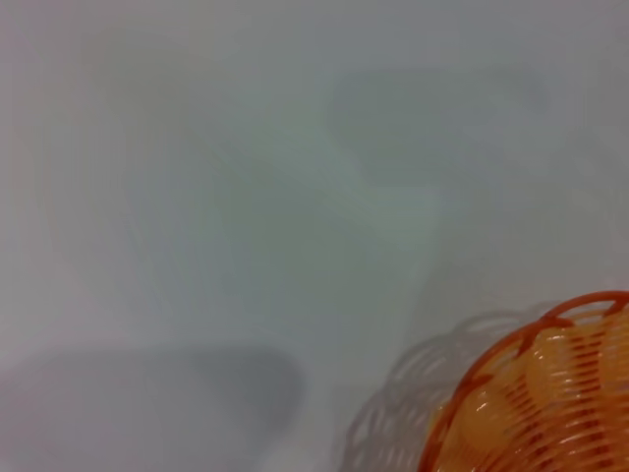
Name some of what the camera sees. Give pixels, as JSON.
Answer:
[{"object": "basket", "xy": [550, 393]}]

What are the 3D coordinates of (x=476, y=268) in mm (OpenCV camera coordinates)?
(69, 13, 248)

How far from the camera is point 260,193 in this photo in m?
0.251

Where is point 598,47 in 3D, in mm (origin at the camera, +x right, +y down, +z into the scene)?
(147, -97, 307)

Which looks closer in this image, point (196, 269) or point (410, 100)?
point (196, 269)

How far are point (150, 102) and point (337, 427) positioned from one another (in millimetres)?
157

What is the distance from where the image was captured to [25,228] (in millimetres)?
232

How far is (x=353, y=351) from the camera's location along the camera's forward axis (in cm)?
22.7

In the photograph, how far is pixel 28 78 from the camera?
0.260m

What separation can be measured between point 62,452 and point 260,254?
9.8 cm

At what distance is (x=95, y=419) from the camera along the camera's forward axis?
0.207 metres

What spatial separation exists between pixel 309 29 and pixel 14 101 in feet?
0.447

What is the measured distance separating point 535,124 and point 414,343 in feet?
0.411

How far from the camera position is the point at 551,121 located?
11.19 inches

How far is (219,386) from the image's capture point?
216mm

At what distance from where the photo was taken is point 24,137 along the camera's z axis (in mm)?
248

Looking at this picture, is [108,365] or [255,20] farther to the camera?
[255,20]
